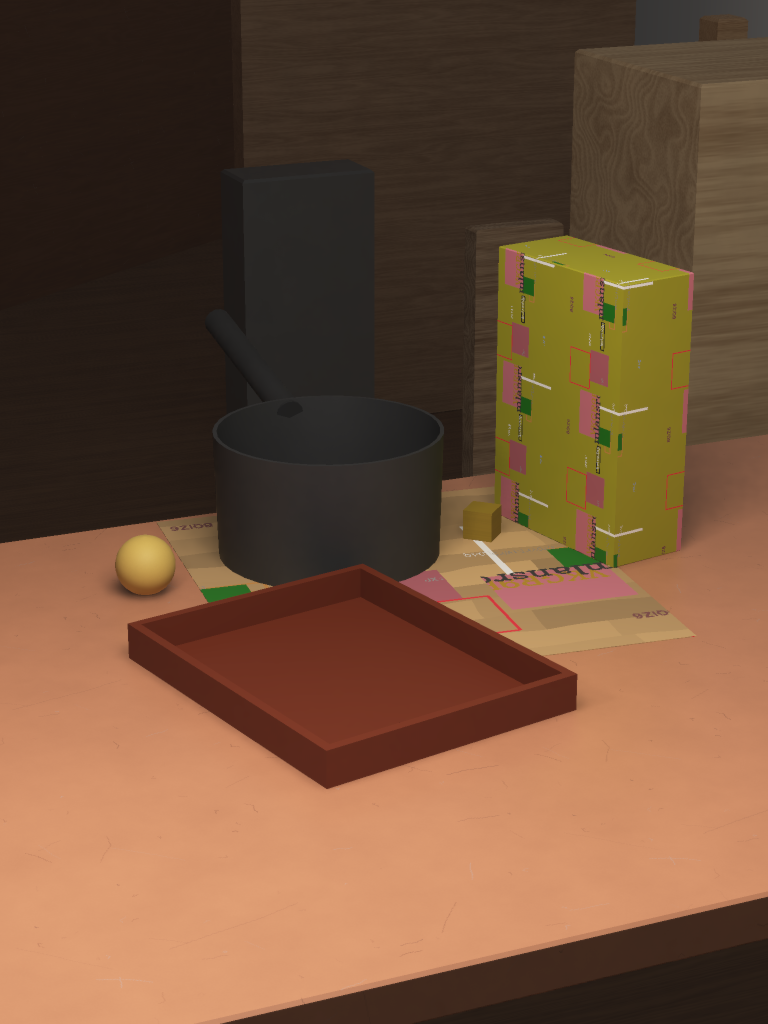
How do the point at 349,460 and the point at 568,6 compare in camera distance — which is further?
the point at 568,6

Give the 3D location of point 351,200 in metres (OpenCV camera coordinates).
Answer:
(-0.045, -0.434, 3.126)

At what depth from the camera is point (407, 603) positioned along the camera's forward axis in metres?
1.535

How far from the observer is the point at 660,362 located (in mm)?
1612

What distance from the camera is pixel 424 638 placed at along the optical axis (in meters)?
1.513

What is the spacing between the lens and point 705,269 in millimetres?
2684

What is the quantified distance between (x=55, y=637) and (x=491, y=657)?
0.980ft

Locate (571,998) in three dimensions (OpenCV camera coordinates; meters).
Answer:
(0.213, 0.554, 2.555)

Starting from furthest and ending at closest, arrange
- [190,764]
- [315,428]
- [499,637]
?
[315,428], [499,637], [190,764]

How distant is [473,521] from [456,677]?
26.3cm

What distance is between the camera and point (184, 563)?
5.423 feet

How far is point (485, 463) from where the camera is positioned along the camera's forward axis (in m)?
3.314

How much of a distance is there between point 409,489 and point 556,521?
146 mm

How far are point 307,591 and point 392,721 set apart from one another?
189 millimetres

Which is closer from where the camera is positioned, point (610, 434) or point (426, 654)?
point (426, 654)

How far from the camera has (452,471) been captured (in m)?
4.307

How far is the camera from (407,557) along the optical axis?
1617 millimetres
